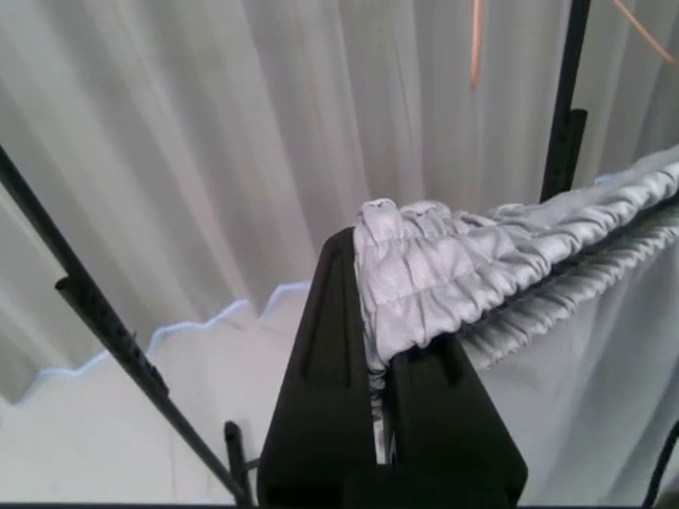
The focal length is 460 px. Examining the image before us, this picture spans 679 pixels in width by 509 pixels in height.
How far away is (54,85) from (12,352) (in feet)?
2.728

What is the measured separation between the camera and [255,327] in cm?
143.2

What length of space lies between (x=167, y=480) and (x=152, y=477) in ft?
0.144

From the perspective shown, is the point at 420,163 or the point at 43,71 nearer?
the point at 43,71

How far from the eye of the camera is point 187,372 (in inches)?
52.72

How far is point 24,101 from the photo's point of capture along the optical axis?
969 mm

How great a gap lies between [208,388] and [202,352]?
0.135m

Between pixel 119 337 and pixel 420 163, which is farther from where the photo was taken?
pixel 420 163

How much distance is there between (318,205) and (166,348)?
2.165 feet

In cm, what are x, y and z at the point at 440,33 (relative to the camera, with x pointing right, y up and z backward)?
(25.5, 56.0, -116.2)

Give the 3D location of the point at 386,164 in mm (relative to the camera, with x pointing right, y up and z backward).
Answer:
(137, 260, -1333)

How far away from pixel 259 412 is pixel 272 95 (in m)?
0.819

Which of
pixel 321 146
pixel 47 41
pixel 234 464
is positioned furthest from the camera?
pixel 321 146

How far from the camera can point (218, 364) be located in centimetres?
134.5

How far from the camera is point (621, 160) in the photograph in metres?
1.623

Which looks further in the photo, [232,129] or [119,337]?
[232,129]

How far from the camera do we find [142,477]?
1116 mm

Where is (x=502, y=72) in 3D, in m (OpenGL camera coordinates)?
(0.454, 0.506, -1.285)

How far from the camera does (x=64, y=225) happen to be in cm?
113.6

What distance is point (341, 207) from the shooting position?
138.9cm

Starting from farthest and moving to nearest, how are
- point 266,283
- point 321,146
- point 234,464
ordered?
point 266,283, point 321,146, point 234,464

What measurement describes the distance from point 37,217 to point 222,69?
663 millimetres

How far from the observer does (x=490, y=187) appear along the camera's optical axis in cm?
151.9
